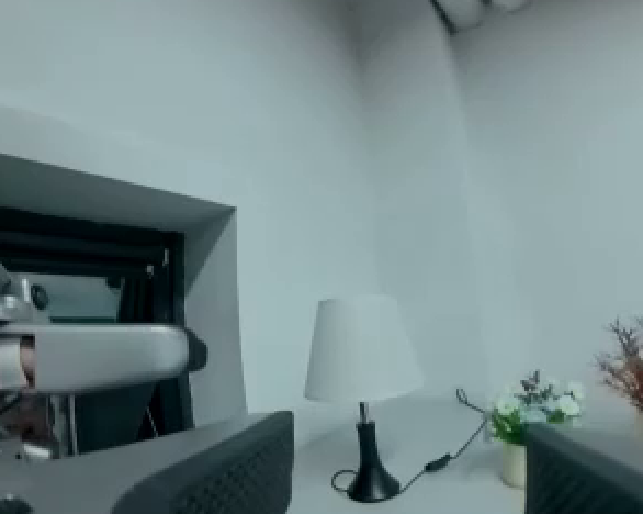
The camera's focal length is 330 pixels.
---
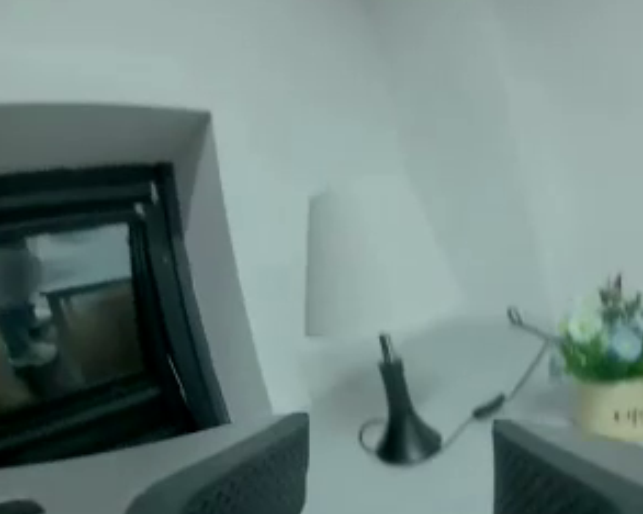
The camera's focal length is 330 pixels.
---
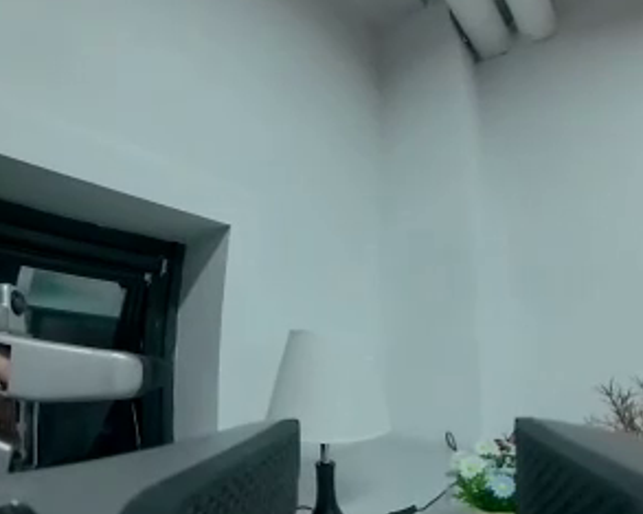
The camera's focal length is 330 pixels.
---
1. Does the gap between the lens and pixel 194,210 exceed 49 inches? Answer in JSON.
{"estimate": false}
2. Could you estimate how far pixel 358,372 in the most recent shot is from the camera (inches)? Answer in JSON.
{"estimate_in": 19.5}
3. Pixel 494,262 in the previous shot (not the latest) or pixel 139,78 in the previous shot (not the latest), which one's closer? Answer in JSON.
{"estimate": "pixel 139,78 in the previous shot (not the latest)"}
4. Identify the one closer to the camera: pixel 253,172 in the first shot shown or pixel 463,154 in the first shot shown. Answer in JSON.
{"estimate": "pixel 253,172 in the first shot shown"}
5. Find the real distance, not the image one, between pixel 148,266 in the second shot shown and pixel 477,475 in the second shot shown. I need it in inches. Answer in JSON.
{"estimate_in": 32.6}
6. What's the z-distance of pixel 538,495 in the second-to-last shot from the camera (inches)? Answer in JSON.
{"estimate_in": 2.5}
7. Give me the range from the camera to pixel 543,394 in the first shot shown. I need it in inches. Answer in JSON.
{"estimate_in": 17.7}
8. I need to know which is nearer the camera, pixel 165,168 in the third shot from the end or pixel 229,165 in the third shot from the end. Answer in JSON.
{"estimate": "pixel 165,168 in the third shot from the end"}
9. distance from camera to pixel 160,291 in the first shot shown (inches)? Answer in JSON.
{"estimate_in": 35.1}
